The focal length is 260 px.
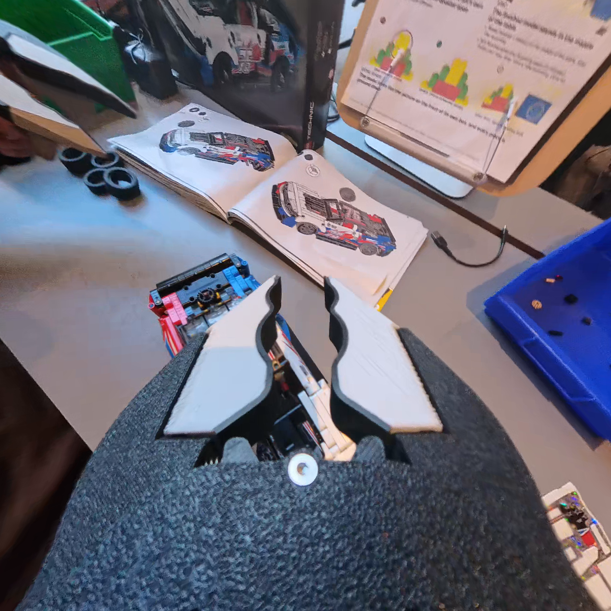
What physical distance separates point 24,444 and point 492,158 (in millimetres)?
678

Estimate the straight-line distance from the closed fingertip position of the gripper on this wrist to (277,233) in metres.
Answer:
0.235

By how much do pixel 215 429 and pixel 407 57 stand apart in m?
0.516

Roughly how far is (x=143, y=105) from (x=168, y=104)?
0.046 metres

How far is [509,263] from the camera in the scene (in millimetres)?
404

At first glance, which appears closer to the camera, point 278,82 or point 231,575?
point 231,575

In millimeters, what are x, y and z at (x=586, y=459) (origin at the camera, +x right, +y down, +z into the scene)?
(317, 173, 290)

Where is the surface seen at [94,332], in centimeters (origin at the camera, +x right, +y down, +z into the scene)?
(-25.6, 3.3, 31.0)

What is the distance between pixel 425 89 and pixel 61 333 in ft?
1.909

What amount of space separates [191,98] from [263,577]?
2.340ft

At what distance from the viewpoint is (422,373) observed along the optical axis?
0.079 metres

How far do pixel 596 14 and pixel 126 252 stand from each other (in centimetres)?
62.7

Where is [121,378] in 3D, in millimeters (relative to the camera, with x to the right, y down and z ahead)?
(-208, 83, 290)

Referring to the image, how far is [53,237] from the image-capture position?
0.362 m

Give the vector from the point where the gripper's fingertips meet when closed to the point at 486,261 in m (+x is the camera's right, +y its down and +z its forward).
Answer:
(0.284, -0.055, 0.249)

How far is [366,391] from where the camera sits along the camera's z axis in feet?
0.239

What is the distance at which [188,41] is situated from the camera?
465mm

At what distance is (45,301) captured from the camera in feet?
1.056

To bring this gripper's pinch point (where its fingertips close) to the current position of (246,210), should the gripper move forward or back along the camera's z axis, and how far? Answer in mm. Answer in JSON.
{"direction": "forward", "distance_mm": 209}

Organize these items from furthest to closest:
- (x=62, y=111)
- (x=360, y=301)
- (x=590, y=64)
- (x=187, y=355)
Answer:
(x=62, y=111) > (x=590, y=64) > (x=360, y=301) > (x=187, y=355)

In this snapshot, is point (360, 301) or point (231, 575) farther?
point (360, 301)

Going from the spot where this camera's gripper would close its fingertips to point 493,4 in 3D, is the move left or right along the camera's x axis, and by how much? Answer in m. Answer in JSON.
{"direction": "right", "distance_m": 0.228}

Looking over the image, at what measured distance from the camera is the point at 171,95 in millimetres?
526

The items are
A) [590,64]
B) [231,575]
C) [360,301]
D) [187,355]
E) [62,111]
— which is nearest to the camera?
[231,575]

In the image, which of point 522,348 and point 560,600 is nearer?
point 560,600

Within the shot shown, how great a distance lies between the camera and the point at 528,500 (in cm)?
5.1

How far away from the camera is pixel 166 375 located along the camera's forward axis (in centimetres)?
7.7
